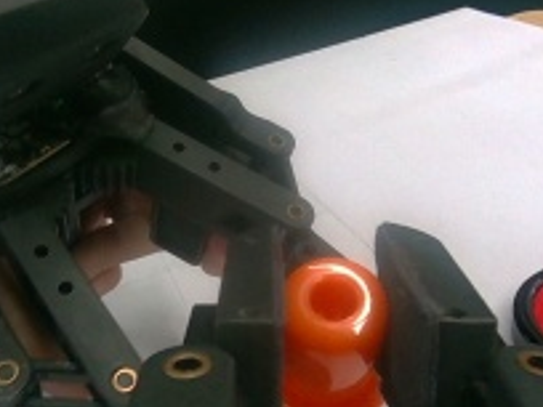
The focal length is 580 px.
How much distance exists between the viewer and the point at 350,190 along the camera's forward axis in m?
0.333

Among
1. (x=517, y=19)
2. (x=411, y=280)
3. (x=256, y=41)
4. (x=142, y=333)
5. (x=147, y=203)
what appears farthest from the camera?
(x=256, y=41)

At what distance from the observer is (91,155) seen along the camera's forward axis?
0.448 ft

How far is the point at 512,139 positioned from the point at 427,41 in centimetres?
19.9

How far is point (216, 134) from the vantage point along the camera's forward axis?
15.6 cm

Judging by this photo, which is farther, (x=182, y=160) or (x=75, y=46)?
(x=182, y=160)

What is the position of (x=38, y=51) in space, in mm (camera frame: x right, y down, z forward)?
(-40, -26, 101)

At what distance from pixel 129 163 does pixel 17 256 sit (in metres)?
0.035

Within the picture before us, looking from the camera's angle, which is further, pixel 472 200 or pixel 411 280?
pixel 472 200

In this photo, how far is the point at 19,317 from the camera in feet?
0.382

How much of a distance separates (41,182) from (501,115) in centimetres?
33.2

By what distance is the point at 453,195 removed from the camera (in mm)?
313

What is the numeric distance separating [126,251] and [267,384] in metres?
0.124

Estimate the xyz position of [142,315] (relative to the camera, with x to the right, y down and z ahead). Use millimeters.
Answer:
(-60, 52, 265)

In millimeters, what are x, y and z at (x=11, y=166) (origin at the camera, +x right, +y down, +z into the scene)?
(-54, -8, 123)

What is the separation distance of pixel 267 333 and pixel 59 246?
71 mm

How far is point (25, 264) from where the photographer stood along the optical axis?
0.119m

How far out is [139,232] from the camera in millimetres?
180

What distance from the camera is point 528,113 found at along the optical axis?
0.382 m

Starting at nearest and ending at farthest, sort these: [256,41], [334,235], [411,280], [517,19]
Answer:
1. [411,280]
2. [334,235]
3. [517,19]
4. [256,41]

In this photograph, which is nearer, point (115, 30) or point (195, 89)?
point (115, 30)

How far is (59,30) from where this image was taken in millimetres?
103
